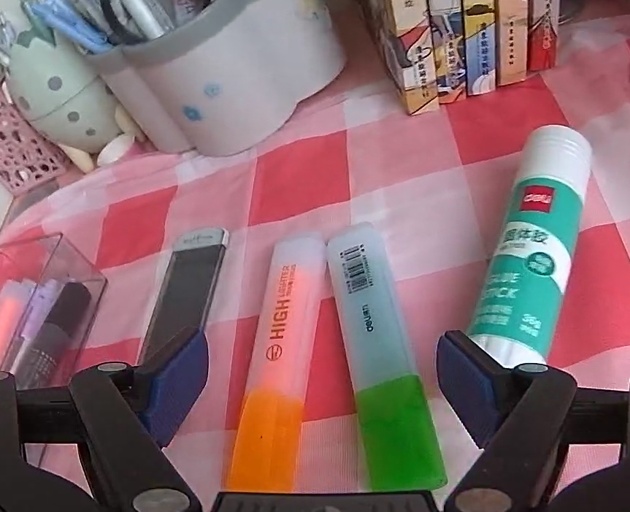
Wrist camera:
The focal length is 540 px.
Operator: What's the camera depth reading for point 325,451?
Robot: 18.4 cm from the camera.
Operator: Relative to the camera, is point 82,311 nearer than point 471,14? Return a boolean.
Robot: False
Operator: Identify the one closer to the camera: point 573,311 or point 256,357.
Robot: Point 573,311, it seems.
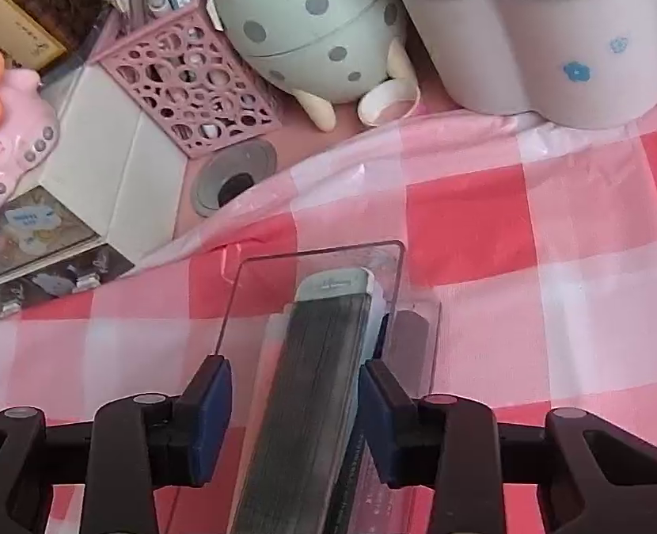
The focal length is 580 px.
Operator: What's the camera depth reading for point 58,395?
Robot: 27.8 cm from the camera.
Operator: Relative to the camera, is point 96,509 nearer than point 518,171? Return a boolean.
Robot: True
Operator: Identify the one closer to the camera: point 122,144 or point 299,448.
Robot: Point 299,448, it seems.
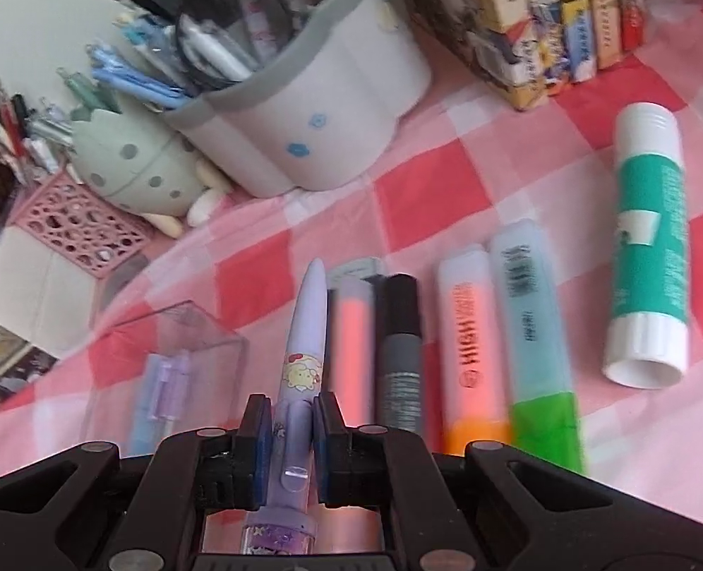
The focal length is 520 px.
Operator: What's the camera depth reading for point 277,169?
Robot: 29.9 cm from the camera.
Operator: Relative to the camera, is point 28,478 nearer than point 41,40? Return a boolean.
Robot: True
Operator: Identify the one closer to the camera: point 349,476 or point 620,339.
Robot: Point 349,476, it seems.
